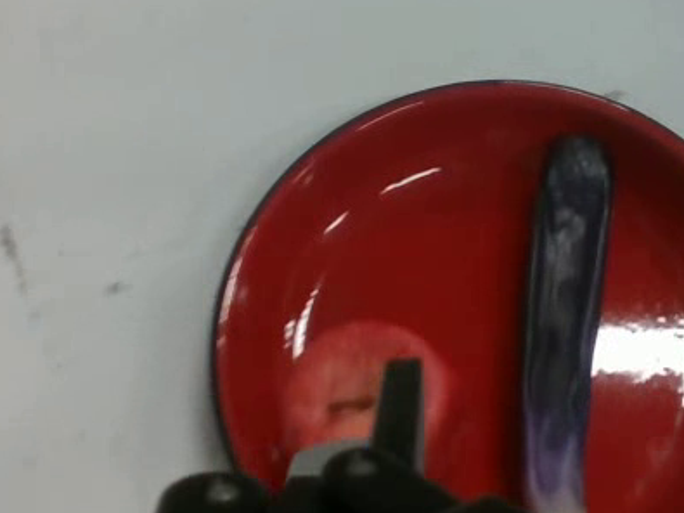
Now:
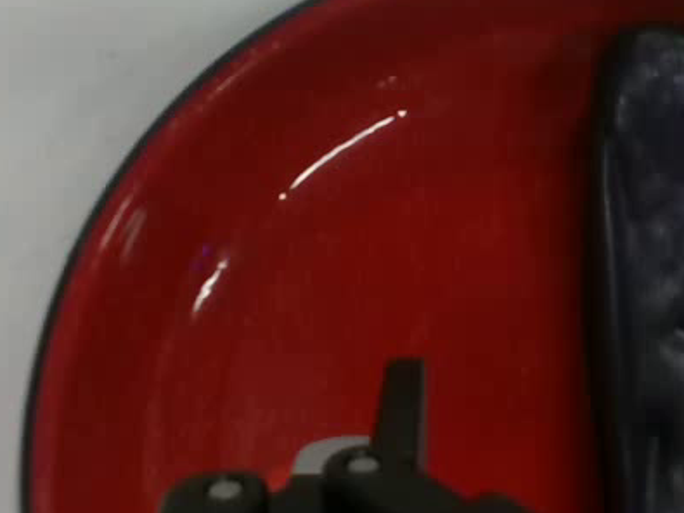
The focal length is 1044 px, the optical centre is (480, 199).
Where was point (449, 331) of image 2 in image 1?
[448, 270]
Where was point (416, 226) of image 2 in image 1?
[437, 211]
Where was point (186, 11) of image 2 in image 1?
[321, 80]
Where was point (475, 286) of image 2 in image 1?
[466, 248]
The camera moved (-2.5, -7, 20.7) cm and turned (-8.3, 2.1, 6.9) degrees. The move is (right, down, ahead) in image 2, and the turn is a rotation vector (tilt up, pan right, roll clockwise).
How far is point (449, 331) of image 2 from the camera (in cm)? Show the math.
Same point in image 1: (448, 270)
Lens distortion: small
Without the rotation = (448, 270) rotated by (8.3, -2.1, -6.9) degrees = (409, 124)
Parallax in y = 124 - 331 = -207 px
Pixels from centre = 124 - 199 = -75 px
Depth = (focal length * move down - pixels from centre * move ahead) / parallax = (1044 * (-7) - (-75) * 20.7) / (-207) = (-7308 - (-1552.5)) / (-207) = -5755.5 / (-207) = 27.8 cm
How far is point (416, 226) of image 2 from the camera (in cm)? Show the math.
Same point in image 1: (437, 211)
Lens distortion: small
Without the rotation = (437, 211) rotated by (8.3, -2.1, -6.9) degrees = (391, 67)
Parallax in y = 67 - 226 = -159 px
Pixels from centre = 67 - 199 = -132 px
Depth = (focal length * move down - pixels from centre * move ahead) / parallax = (1044 * (-7) - (-132) * 20.7) / (-159) = (-7308 - (-2732.4)) / (-159) = -4575.6 / (-159) = 28.8 cm
